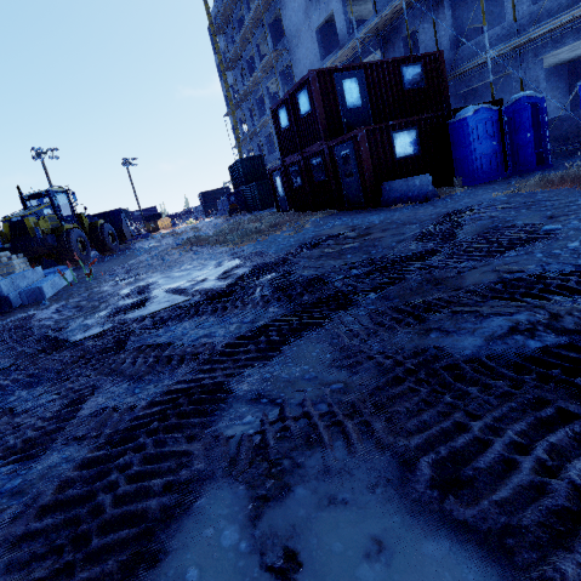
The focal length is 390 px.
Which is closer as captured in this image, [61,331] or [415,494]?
[415,494]

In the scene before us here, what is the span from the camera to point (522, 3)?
46.4 feet

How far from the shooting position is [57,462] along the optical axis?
2.42 meters

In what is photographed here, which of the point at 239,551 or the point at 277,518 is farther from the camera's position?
the point at 277,518

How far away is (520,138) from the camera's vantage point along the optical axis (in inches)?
472

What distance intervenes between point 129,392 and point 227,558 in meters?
2.32

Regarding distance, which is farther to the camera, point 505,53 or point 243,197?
point 243,197

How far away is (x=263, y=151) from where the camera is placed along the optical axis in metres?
43.6

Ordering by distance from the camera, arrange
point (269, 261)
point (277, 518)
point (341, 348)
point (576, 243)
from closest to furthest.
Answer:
point (277, 518) → point (341, 348) → point (576, 243) → point (269, 261)

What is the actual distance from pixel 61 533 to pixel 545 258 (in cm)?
455

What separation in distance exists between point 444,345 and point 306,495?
1.56 m

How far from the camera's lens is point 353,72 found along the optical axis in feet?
47.2

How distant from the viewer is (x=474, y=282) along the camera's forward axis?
157 inches

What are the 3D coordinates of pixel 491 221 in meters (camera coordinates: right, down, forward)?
(3.30, -1.15, 6.38)

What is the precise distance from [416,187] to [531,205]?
4.89 m

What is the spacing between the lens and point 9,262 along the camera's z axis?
15.3m

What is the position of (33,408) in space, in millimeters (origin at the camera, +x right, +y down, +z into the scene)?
(-2255, 1025, 3405)

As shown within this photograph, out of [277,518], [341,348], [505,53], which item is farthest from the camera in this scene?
[505,53]

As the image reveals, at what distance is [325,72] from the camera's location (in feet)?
46.0

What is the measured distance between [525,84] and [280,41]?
24.0 m

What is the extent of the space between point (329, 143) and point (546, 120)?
6.83m

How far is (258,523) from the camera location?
1.68m

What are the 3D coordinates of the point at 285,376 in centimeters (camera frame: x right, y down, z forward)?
(-4, 63, 290)
